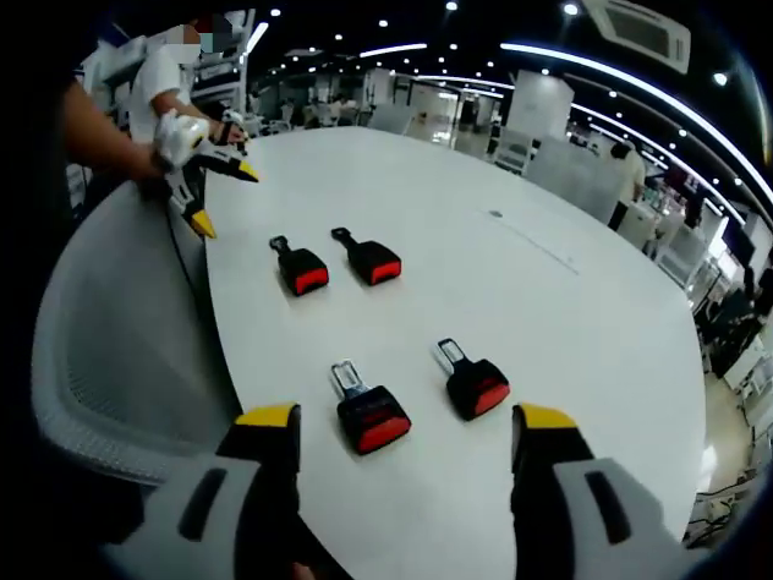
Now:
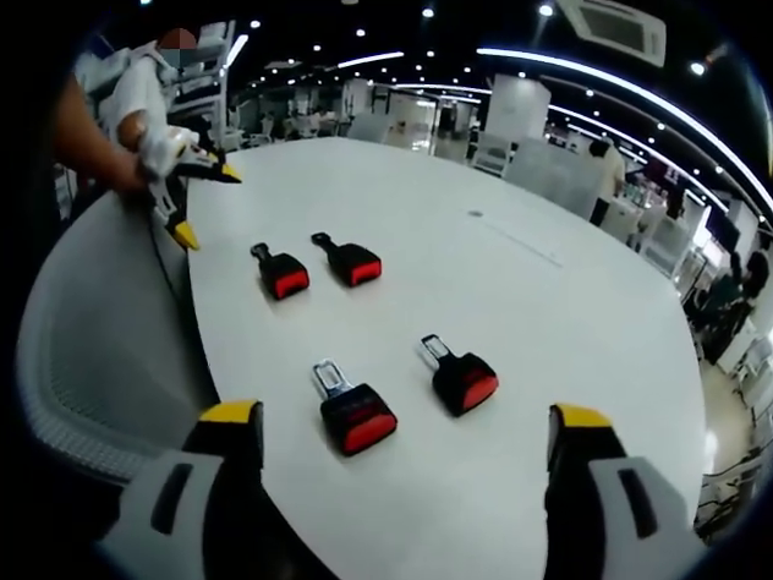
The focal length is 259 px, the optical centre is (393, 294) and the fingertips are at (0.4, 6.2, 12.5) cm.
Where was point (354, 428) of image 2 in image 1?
[369, 428]
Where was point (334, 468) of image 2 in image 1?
[348, 466]
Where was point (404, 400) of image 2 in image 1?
[418, 403]
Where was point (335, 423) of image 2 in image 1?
[350, 423]
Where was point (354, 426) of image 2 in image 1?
[369, 427]
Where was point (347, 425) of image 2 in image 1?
[363, 425]
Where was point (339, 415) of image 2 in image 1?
[354, 415]
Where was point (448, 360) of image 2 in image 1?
[463, 365]
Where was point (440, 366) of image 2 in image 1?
[455, 370]
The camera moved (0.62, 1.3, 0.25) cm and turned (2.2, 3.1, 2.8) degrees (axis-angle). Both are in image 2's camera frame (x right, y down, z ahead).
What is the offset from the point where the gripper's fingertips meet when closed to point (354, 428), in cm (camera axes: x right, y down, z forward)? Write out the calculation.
Match in image 1: (369, 428)
Lens distortion: too large to triangulate
Depth ≈ 17.1 cm
Right of the camera ≈ -2.9 cm
Down from the camera ≈ 9.8 cm
From the fingertips = (right, down, depth) − fingertips = (-2.9, 9.8, 17.1) − (0.4, 6.2, 12.5) = (-3.3, 3.6, 4.6) cm
Is that point where the fingertips would close? no
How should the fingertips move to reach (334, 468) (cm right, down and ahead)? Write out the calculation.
Match in image 1: (348, 466)
Lens distortion: too large to triangulate
Depth ≈ 16.4 cm
Right of the camera ≈ -4.5 cm
Down from the camera ≈ 13.5 cm
From the fingertips = (right, down, depth) − fingertips = (-4.5, 13.5, 16.4) − (0.4, 6.2, 12.5) = (-4.9, 7.3, 3.9) cm
Is that point where the fingertips would close? no
